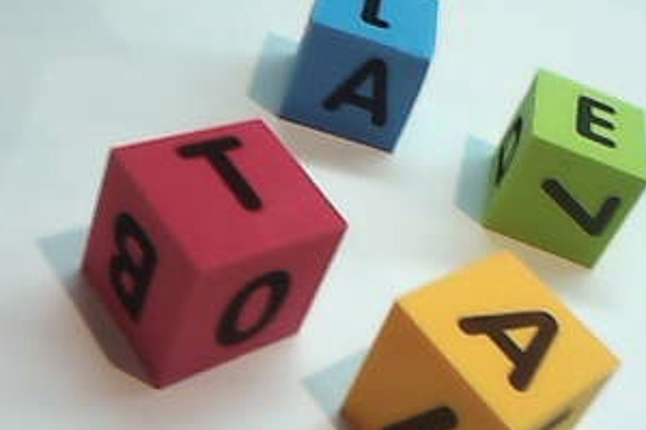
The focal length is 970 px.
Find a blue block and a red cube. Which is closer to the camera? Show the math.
Blue block: at (364, 52), depth ≈ 38.3 cm
Red cube: at (212, 241), depth ≈ 26.4 cm
Depths: 26.4 < 38.3
Closer: red cube
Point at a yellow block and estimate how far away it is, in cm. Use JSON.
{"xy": [481, 375], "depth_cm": 26.4}
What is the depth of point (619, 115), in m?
0.40
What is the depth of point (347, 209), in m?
0.37
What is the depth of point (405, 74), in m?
0.39
